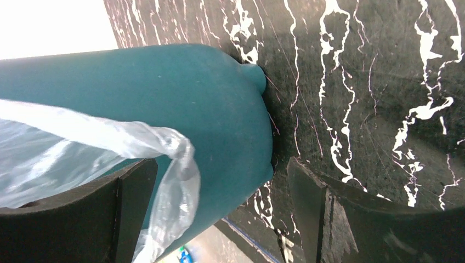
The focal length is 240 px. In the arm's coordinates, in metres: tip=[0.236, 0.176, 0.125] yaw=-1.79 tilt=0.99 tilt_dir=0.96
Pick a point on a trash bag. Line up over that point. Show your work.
Trash bag: at (63, 145)
Where the gripper would land: (327, 115)
Gap right in the picture ≈ -0.051 m
Gap up in the picture ≈ 0.014 m (measured in the arm's xy plane; from this camera angle, the point appears below the landing spot)
Picture right, in the arm's axes = (cos(yaw), sin(yaw)) = (cos(-1.79), sin(-1.79)) = (-0.217, -0.976)
Picture up, in the arm's axes = (-sin(yaw), cos(yaw)) = (0.976, -0.217)
Move = gap right · picture right + gap up · picture up = -0.051 · (-0.217, -0.976) + 0.014 · (0.976, -0.217) = (0.025, 0.047) m
New position = tip + move = (0.236, 0.176) + (0.025, 0.047) = (0.261, 0.223) m
Distance to move = √(0.025² + 0.047²) = 0.053 m
Lined up already (within 0.02 m)? 0.053 ≥ 0.02, so no
